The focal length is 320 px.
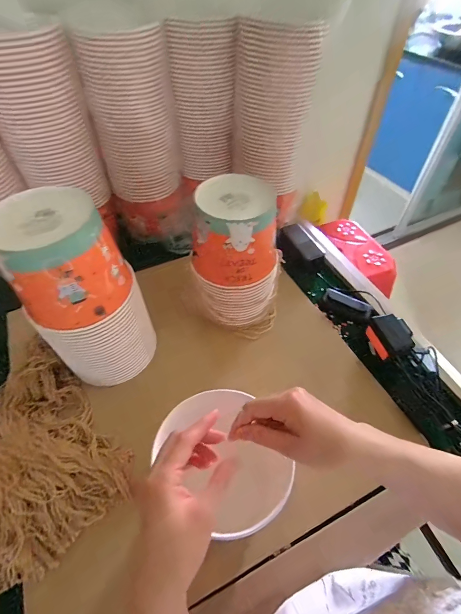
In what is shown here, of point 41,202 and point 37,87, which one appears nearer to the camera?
point 41,202

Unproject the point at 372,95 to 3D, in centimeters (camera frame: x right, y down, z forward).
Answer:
(52.9, -78.8, 120.0)

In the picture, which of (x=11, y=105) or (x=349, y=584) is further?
(x=11, y=105)

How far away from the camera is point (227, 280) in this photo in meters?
0.585

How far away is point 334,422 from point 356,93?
4.510 ft

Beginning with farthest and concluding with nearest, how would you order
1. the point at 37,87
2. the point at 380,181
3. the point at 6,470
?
the point at 380,181 → the point at 37,87 → the point at 6,470

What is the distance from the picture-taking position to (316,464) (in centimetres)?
29.5

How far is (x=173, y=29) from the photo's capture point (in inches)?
23.57

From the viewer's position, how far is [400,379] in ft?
1.875

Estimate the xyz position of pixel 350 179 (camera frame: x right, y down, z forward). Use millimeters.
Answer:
(549, -584, 1482)

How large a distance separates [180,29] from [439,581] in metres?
0.868

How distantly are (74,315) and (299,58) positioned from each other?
1.867 ft

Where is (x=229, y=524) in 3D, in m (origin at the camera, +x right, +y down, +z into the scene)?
(-0.001, 0.292, 0.433)

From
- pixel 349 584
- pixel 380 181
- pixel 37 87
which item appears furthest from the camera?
pixel 380 181

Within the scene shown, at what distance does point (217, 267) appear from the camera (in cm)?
58.2

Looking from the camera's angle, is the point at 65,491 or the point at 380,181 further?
the point at 380,181

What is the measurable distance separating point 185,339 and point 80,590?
0.388 m

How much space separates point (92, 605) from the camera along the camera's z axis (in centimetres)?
40.5

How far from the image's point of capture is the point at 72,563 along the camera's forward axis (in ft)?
1.372

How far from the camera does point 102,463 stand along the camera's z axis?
0.482 meters

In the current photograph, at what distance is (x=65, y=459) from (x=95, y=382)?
0.133m

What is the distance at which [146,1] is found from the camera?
2.239ft

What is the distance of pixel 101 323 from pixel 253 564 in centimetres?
38.9
